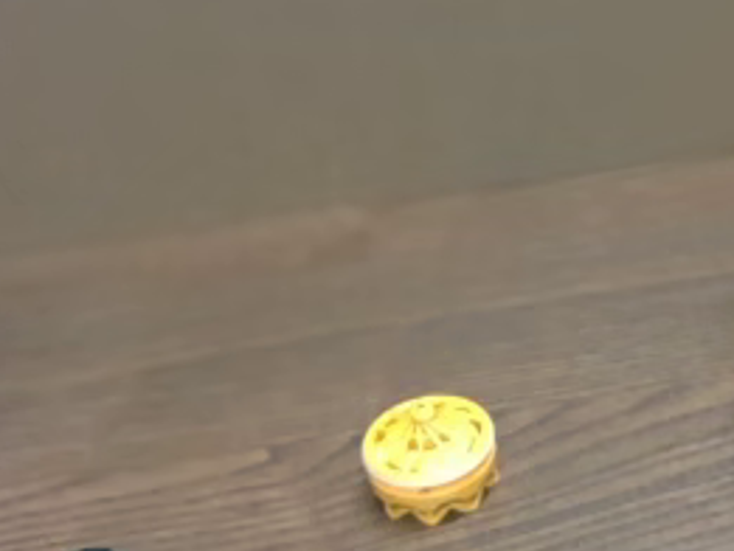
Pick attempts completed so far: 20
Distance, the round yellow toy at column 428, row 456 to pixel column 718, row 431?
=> ~119 mm
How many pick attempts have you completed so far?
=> I have completed 20 pick attempts so far.
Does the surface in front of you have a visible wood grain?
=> Yes, wood grain lines run across the surface.
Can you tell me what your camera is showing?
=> A small round yellow object with a patterned top and a zigzag lower edge sits on a brownish wood-grain surface, with a plain dull area behind it.
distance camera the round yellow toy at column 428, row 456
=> ~345 mm
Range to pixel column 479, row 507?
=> ~349 mm
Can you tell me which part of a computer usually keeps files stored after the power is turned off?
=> The hard drive or SSD
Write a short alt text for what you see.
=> Small yellow round object with a scalloped base on a wooden surface.
